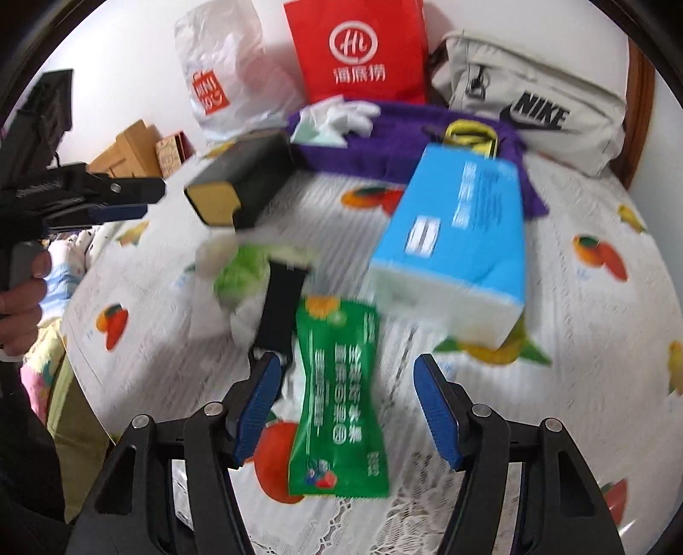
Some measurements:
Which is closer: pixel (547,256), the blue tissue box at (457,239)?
blue tissue box at (457,239)
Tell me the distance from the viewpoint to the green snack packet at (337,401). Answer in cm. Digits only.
14.0
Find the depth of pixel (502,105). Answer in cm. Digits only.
27.5
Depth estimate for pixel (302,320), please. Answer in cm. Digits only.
16.1
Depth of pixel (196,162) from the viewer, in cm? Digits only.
43.8
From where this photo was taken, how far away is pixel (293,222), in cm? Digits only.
25.7
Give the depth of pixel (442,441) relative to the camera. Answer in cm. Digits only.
7.4
